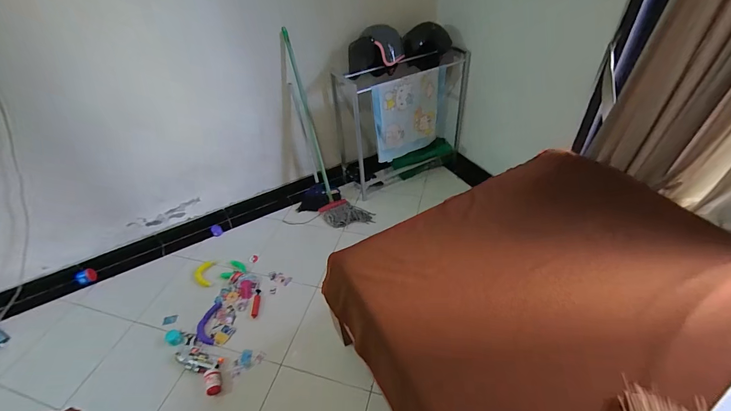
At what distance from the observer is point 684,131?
1.139m

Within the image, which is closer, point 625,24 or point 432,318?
point 432,318

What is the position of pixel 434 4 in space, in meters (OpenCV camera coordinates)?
(0.387, -1.135, 1.886)

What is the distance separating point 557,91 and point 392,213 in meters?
1.056

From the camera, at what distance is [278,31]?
65.80 inches

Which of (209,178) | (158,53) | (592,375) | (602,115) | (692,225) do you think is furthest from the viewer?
(209,178)

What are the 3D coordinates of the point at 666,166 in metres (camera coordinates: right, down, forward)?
(1.107, -0.143, 1.227)

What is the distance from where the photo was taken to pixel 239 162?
2024 mm

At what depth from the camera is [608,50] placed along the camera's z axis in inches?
50.06

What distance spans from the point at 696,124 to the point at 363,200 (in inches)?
59.83

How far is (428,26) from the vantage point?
1802 millimetres

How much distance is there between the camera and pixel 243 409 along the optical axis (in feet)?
4.225

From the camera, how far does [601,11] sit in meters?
1.227

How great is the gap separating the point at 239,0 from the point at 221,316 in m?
1.494

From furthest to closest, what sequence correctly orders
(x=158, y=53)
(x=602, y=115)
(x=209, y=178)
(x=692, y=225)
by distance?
(x=209, y=178), (x=158, y=53), (x=602, y=115), (x=692, y=225)

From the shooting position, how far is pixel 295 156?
2083 millimetres

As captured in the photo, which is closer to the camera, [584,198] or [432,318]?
[432,318]

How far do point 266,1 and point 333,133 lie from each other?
2.542 feet

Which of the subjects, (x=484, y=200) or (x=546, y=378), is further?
(x=484, y=200)

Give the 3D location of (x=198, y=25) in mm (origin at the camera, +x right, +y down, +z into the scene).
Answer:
(-795, -856, 1589)

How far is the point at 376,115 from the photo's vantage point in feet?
5.926

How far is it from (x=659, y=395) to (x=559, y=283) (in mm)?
351

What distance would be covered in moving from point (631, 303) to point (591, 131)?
806 mm
